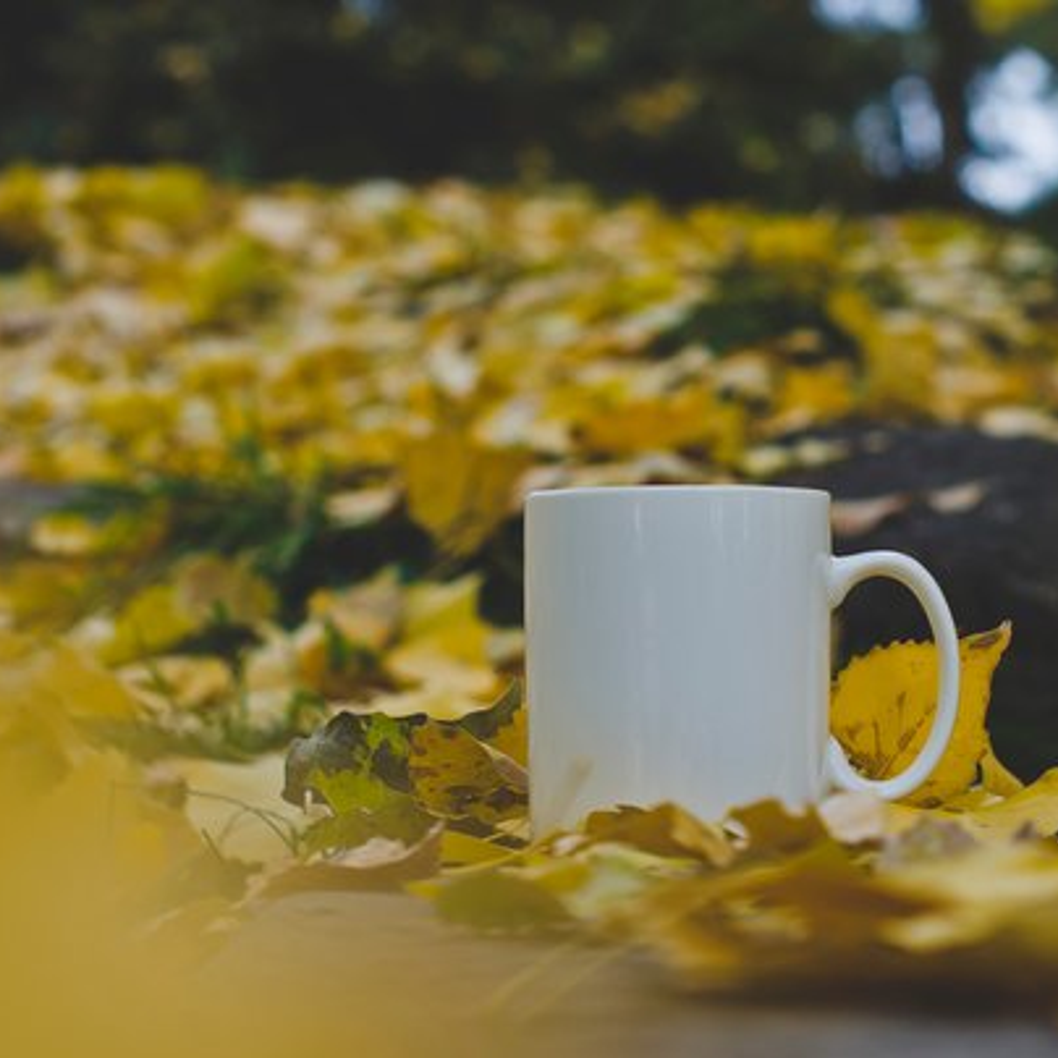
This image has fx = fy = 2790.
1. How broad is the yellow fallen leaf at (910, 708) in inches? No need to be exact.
2 inches
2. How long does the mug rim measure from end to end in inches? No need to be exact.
3 inches
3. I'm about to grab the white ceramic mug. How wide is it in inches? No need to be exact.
5 inches
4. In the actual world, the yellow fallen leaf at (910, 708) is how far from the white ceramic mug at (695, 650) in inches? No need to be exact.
3 inches
